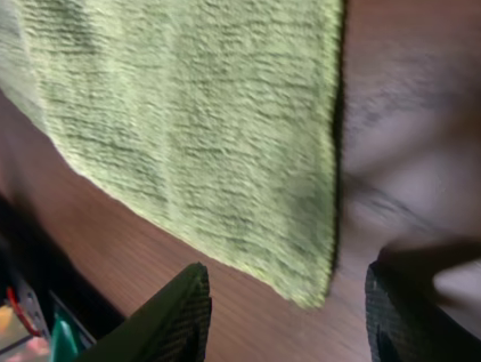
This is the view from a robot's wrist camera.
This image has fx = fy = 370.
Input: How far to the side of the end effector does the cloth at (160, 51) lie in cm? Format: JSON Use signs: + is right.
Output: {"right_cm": -4.0}
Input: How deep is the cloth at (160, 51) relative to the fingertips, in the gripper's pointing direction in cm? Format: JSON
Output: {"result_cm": 5.0}
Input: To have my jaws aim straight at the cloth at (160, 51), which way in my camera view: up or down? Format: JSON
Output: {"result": "up"}
